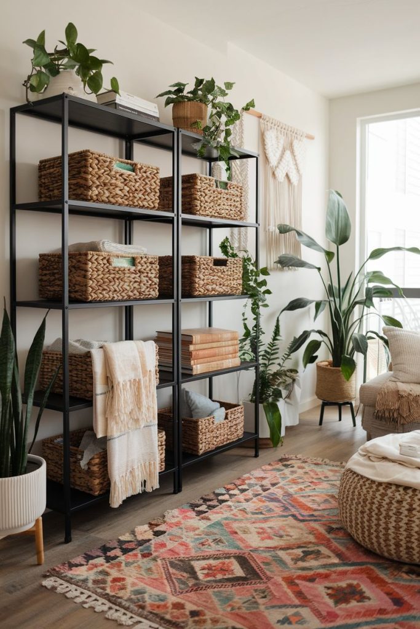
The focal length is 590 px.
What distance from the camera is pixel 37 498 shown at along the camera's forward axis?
7.28 feet

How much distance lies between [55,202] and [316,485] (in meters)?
1.90

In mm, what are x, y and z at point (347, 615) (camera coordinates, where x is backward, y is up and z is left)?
(-1889, -967, -443)

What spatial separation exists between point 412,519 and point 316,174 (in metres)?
3.37

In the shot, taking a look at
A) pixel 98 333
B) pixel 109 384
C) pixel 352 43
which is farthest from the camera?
pixel 352 43

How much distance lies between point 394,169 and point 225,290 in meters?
2.43

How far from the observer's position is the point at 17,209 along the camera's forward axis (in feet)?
8.39

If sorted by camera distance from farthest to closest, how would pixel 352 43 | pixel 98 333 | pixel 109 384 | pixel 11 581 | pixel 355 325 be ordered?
1. pixel 355 325
2. pixel 352 43
3. pixel 98 333
4. pixel 109 384
5. pixel 11 581

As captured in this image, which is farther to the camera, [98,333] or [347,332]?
[347,332]

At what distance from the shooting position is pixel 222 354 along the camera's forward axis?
3287 mm

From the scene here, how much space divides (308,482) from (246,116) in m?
2.41

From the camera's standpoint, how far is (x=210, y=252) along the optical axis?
11.9ft

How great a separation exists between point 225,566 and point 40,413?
0.94 metres

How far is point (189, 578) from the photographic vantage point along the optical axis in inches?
83.7

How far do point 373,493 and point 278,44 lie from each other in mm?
2912

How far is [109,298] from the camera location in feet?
8.34

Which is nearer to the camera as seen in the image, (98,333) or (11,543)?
(11,543)

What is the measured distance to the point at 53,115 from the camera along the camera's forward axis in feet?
8.59

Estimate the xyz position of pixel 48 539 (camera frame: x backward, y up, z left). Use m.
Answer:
(-2.45, -0.94, 0.67)

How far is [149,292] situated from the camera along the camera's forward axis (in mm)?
2756

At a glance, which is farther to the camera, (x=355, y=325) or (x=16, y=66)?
(x=355, y=325)

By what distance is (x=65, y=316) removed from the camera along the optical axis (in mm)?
2338

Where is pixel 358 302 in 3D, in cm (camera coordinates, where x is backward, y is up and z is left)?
(-428, 9, -108)
